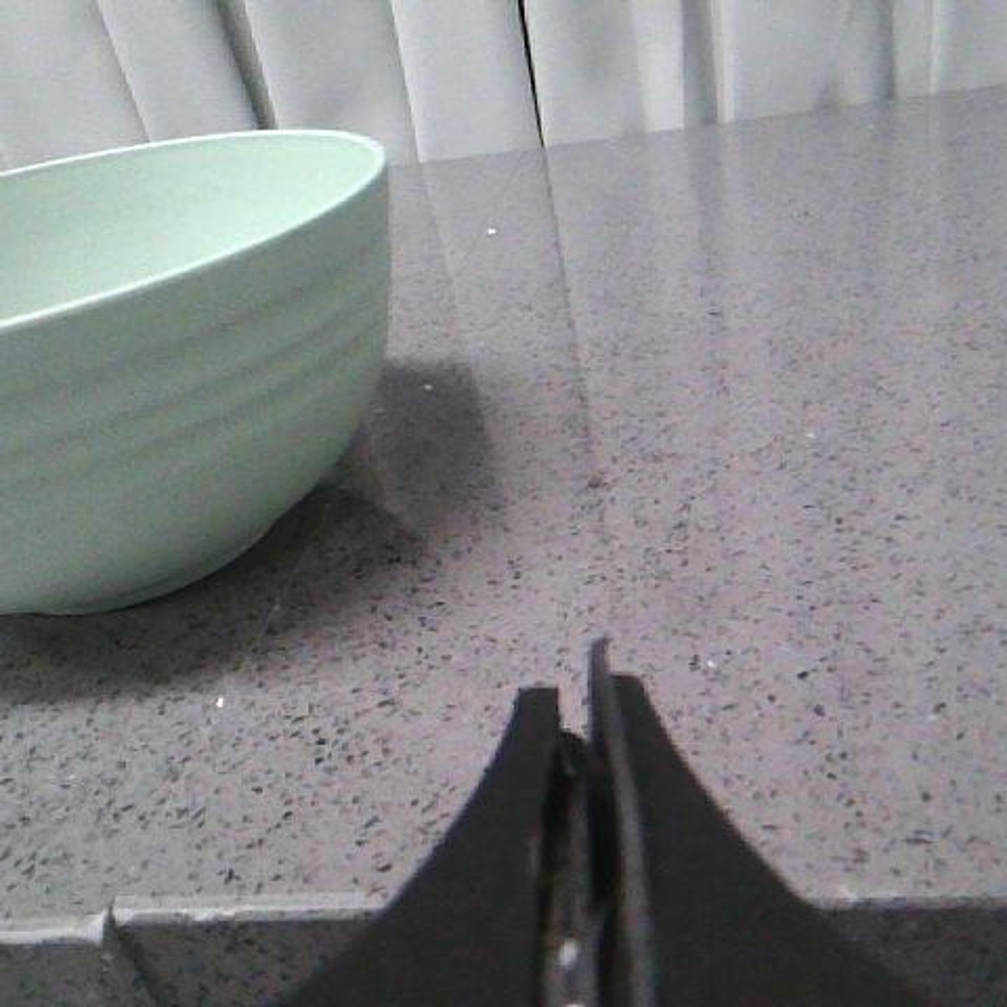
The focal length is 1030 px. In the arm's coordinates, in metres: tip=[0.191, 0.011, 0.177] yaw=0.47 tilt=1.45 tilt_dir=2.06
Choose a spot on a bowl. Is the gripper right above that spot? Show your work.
Bowl: at (143, 326)
Spot straight below the gripper: below the picture
Offset right in the picture ≈ -0.086 m
Offset up in the picture ≈ 0.112 m
Picture right, in the arm's axes = (cos(yaw), sin(yaw)) = (cos(0.47), sin(0.47)) = (0.892, 0.453)
Picture up, in the arm's axes = (-sin(yaw), cos(yaw)) = (-0.453, 0.892)
Move = offset right · picture right + offset up · picture up = -0.086 · (0.892, 0.453) + 0.112 · (-0.453, 0.892) = (-0.127, 0.061) m
New position = tip + move = (0.191, 0.011) + (-0.127, 0.061) = (0.064, 0.072) m
Length of the move = √((-0.127)² + 0.061²) = 0.141 m
Lined up (within 0.02 m)? 0.141 ≥ 0.02, so no
